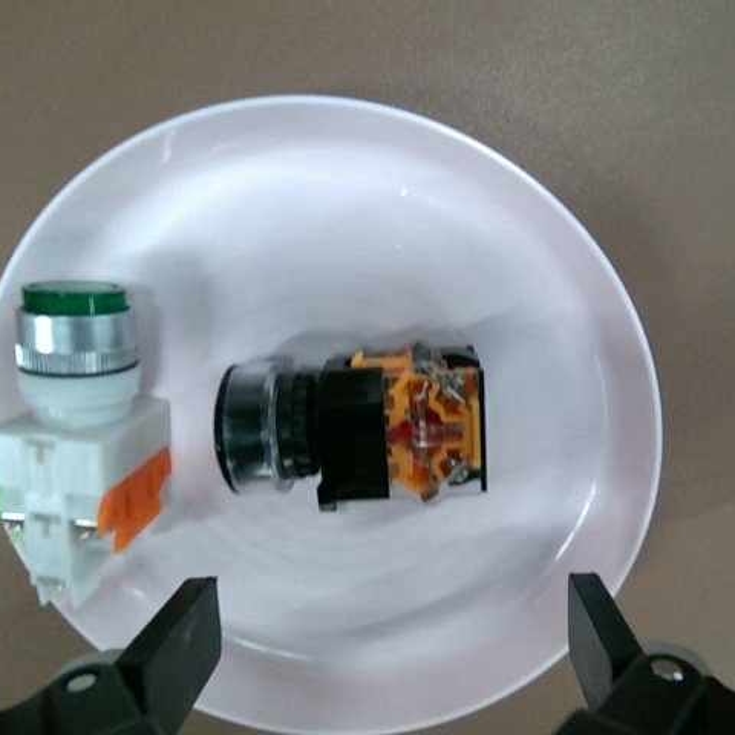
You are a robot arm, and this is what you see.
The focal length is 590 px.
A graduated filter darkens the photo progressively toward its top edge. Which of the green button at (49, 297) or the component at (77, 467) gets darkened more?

the green button

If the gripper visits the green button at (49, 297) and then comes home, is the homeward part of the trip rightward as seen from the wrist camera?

yes

